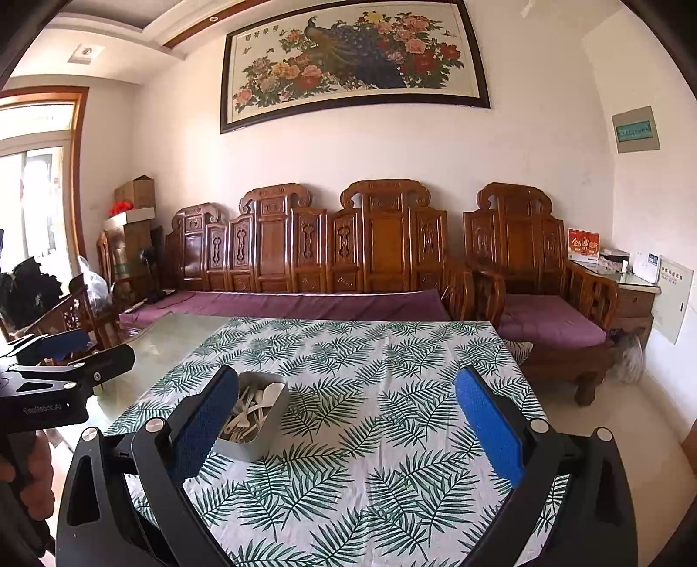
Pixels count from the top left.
Of pixel (355, 363) and pixel (417, 98), is the latter farther from the camera?
(a) Yes
(b) No

a

Please compare pixel (153, 199) and pixel (349, 259) and say which is nearer to the camera.
(a) pixel (349, 259)
(b) pixel (153, 199)

a

What's the distance from my viewpoint to pixel (558, 166)?
(a) 1.17 m
(b) 0.59 m

a

Is pixel (329, 139) nearer than 3.3 m to the camera or not?
(a) No
(b) Yes

b

Pixel (315, 203) — depth?
(a) 3.03 m
(b) 1.60 m

b

How far is pixel (315, 203) to pixel (349, 259)?
(a) 0.42 m
(b) 0.21 m
(c) 0.05 m
(d) 0.10 m

a

how far is it pixel (329, 139) to pixel (355, 363)
(a) 0.45 m
(b) 1.37 m
(c) 2.39 m
(d) 0.78 m

b

